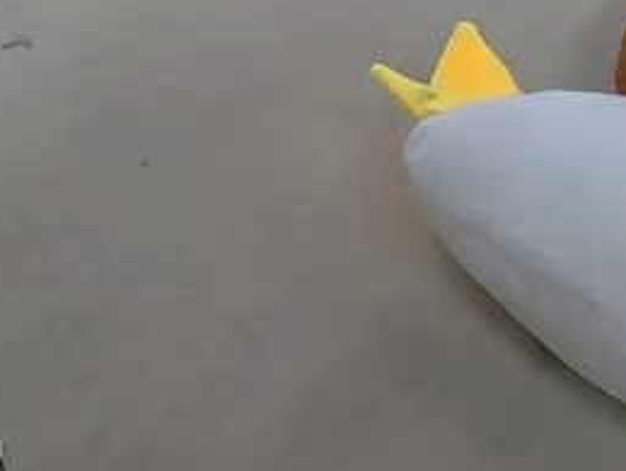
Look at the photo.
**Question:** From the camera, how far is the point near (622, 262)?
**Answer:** approximately 188 millimetres

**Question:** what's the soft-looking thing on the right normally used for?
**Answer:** Probably play or cuddling, as a plush toy.

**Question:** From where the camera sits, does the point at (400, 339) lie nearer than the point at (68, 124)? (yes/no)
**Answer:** yes

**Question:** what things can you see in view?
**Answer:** A white rounded soft-looking object with yellow pointed pieces at one end, plus a bit of something orange-brown at the right edge.

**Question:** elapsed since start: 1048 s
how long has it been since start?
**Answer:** 1048 s

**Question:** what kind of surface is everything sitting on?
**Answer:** A plain, smooth grey-brown surface with a few small specks on it.

